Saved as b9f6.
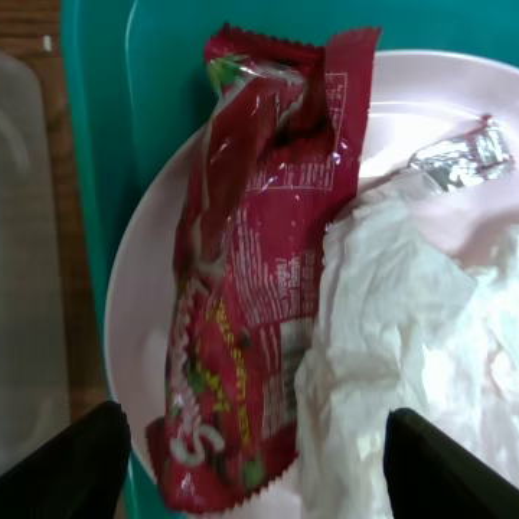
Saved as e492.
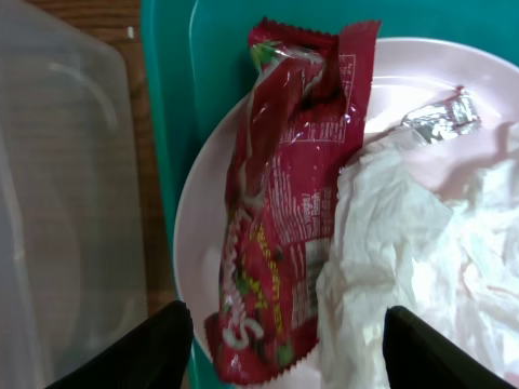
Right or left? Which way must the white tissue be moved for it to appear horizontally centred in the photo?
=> left
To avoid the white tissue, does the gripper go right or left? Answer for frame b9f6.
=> left
